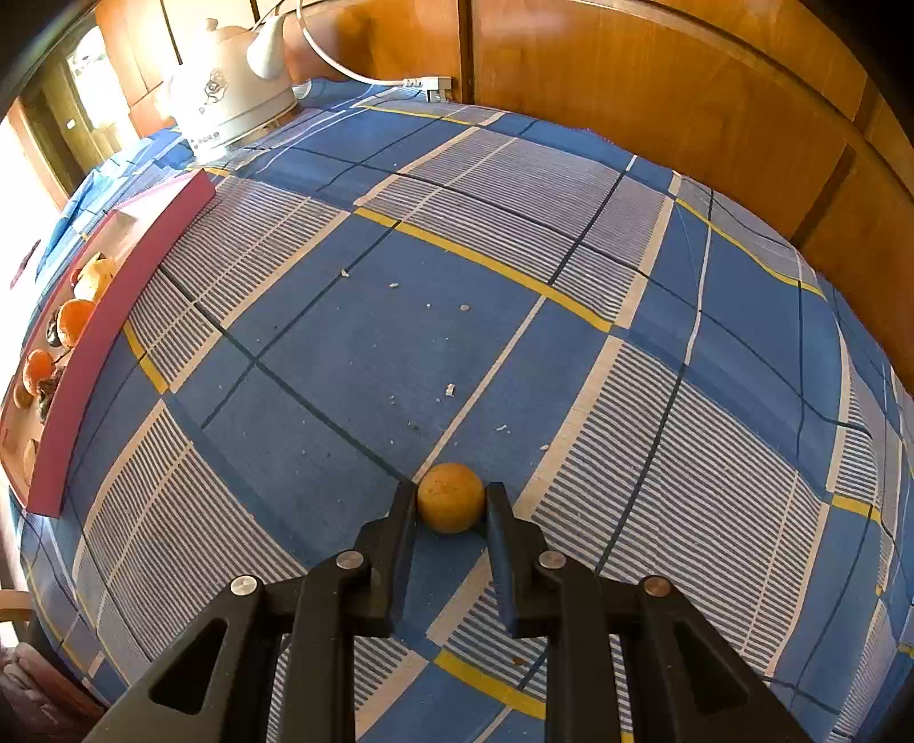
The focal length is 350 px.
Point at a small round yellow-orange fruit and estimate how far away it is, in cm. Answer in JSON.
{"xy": [452, 499], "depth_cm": 10.6}
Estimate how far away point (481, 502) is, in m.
0.11
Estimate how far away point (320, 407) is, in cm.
13.8
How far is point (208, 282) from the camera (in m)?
0.17
